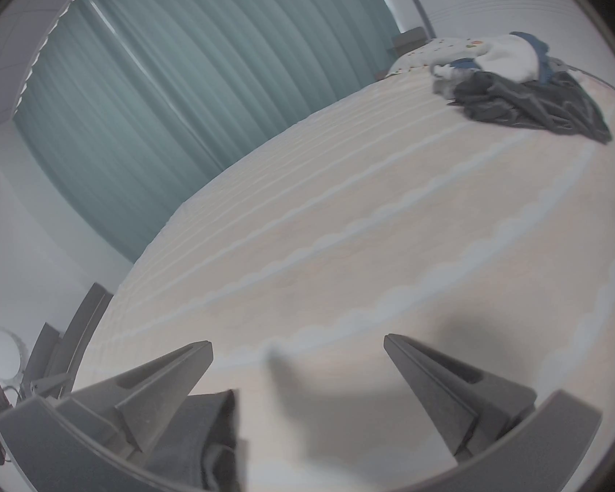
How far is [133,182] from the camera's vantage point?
118.0 cm

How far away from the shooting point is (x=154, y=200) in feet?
4.368

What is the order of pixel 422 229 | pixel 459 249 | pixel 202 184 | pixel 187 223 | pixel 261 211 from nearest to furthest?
pixel 459 249 → pixel 422 229 → pixel 261 211 → pixel 187 223 → pixel 202 184

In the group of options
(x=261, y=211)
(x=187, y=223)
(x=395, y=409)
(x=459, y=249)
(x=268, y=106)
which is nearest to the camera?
(x=395, y=409)

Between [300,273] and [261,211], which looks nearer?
[300,273]

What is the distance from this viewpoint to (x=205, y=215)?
1.533 feet

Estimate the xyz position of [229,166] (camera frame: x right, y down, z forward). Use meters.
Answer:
(-0.594, -0.617, 1.310)

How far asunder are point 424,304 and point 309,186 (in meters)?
0.211

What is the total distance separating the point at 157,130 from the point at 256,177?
1.310 metres

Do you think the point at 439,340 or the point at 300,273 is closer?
the point at 439,340

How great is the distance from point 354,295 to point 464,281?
2.60 inches

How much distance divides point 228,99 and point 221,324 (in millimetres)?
1447

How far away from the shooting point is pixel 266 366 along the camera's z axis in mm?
109

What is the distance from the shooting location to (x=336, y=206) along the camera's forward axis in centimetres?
19.2

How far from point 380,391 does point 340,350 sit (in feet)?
0.102

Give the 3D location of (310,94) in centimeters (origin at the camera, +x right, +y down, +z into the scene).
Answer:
(3.8, -103.9, 109.2)

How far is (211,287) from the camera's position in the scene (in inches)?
8.09

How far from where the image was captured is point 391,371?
3.05 inches

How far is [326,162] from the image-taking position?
0.946 feet

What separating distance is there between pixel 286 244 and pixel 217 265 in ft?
0.364

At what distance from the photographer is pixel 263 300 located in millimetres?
152

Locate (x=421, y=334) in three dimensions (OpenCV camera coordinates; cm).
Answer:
(5.8, 4.4, 8.3)
